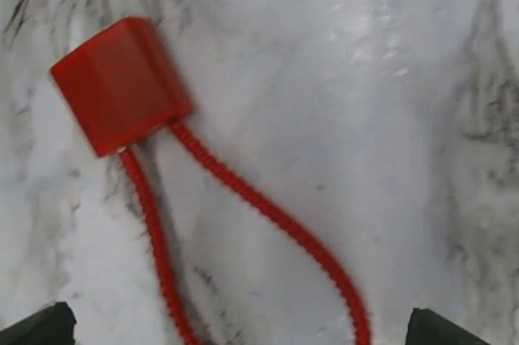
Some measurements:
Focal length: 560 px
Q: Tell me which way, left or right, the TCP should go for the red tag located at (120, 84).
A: Left.
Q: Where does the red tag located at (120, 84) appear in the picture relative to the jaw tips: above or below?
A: Above.
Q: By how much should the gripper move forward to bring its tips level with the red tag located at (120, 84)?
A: 0.059 m.
